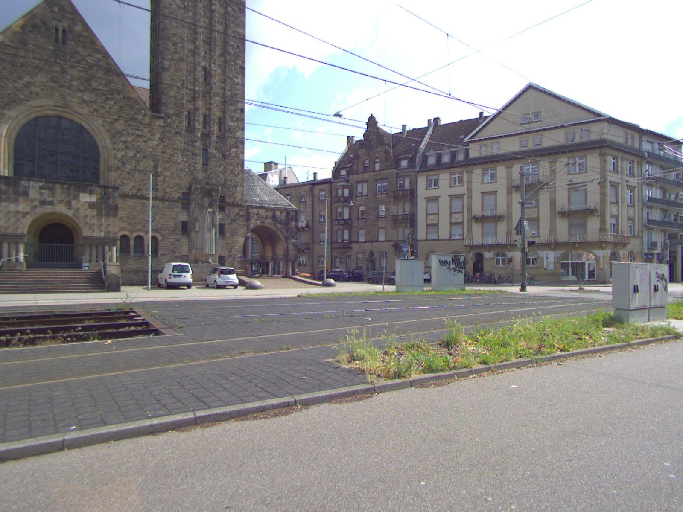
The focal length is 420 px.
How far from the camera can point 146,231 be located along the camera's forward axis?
1291 inches

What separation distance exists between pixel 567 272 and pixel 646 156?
18876mm

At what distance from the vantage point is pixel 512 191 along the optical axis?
181ft

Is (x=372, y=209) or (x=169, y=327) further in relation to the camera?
(x=372, y=209)

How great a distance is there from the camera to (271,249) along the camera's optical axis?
139ft

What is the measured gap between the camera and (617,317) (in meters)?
10.2

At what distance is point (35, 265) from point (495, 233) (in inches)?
1959

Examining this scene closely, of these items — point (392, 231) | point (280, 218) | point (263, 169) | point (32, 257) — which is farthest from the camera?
point (263, 169)

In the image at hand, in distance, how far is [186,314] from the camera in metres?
10.9

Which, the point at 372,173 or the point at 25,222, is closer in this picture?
the point at 25,222

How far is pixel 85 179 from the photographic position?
102ft

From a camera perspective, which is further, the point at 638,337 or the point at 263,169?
the point at 263,169

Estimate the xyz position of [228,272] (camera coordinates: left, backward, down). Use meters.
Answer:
(8.37, -30.81, 1.13)

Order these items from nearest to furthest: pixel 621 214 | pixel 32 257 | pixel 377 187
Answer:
pixel 32 257 → pixel 621 214 → pixel 377 187

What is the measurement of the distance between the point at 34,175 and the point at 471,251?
161 ft

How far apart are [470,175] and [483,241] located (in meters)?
9.01

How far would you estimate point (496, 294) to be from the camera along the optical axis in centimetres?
1982

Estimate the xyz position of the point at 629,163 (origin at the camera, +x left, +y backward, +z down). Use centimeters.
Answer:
(-3577, -5386, -1104)

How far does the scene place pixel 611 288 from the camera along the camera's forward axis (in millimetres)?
10519

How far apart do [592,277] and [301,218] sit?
141 feet

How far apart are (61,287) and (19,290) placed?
2.07 meters

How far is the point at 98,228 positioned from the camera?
27819 mm

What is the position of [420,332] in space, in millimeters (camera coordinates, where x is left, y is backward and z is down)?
(-1519, -8220, 1422)
